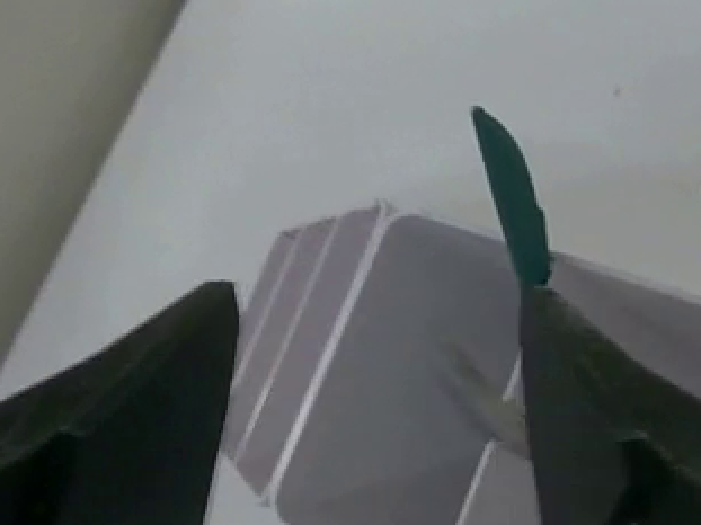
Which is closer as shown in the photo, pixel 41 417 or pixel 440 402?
pixel 41 417

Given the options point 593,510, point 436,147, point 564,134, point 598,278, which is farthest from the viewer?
point 436,147

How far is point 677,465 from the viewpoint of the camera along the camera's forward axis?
0.073 m

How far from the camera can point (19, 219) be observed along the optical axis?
2.596ft

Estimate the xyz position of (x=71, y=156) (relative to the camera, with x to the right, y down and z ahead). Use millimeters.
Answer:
(-251, -96, 809)

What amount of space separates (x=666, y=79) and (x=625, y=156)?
0.039 meters

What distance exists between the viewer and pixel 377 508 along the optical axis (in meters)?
0.247

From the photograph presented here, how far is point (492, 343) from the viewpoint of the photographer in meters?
0.246

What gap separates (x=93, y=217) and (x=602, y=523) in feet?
2.286

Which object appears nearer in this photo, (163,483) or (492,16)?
(163,483)

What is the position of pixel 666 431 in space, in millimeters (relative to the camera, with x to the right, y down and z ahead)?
(30, 16, 84)

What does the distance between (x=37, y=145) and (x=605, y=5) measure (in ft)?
1.788

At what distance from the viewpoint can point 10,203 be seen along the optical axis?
30.90 inches

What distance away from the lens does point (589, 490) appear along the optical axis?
0.306 ft

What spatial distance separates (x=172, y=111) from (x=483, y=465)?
546mm

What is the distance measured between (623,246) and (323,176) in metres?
0.220

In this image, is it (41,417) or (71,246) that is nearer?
(41,417)

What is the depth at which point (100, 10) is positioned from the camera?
0.801 m

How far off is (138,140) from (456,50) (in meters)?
0.344

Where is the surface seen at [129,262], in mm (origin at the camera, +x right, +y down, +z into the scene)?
(-161, -1, 661)

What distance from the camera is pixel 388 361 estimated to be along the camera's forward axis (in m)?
0.256

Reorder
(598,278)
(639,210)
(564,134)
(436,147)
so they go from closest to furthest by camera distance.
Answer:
(598,278)
(639,210)
(564,134)
(436,147)

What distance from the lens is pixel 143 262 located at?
2.123 feet
